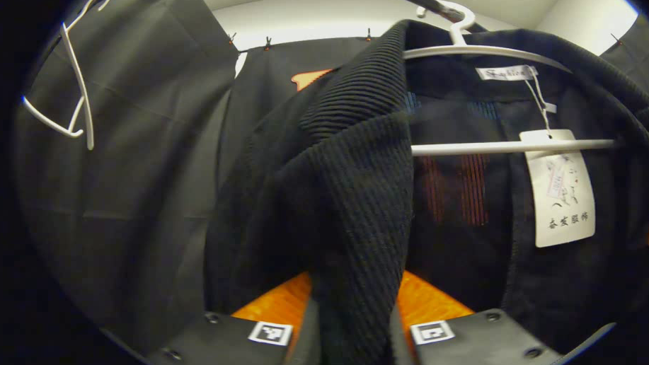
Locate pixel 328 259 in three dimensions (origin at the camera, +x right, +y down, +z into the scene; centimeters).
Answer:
(0.1, 3.8, 9.3)

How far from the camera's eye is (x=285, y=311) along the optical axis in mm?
82

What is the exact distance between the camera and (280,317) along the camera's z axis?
78mm

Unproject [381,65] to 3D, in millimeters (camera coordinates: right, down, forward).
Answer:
(28, -68, 99)

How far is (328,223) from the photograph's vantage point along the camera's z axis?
9.0 cm

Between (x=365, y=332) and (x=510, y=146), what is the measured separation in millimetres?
132

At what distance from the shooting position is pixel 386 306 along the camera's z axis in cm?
7.7

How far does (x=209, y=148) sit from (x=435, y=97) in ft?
3.047

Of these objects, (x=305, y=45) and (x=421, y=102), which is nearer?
(x=421, y=102)

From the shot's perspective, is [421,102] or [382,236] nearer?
[382,236]

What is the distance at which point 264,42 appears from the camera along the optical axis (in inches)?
41.83

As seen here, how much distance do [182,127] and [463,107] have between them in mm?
904

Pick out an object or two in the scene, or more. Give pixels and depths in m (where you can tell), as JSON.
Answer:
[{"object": "white hanger", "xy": [458, 50]}, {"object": "black jacket", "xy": [354, 201], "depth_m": 0.085}]

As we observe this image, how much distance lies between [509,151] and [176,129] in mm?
923

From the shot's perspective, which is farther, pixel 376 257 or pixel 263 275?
pixel 263 275

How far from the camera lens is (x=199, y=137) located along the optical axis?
0.829 metres

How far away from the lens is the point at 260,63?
1009mm

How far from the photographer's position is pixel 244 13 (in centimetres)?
127.3
